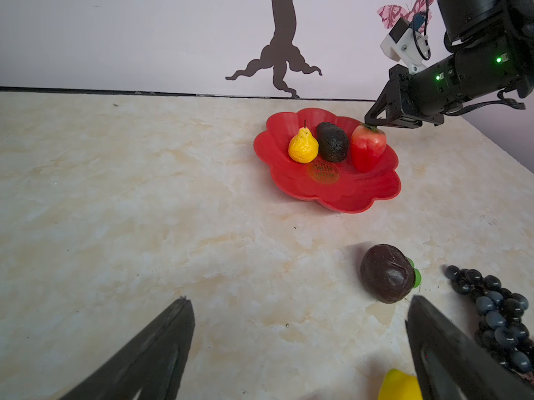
Input: Quick one: fingertip distance to the fruit bowl located at column 347, row 190?
Output: 34.0 cm
Input: What left-right shift would put the TCP in line with the dark wrinkled fruit located at column 388, row 273?
Output: 10.3 cm to the right
Input: distance left right from fingers to the avocado located at column 333, row 139?
Output: 6.7 cm to the right
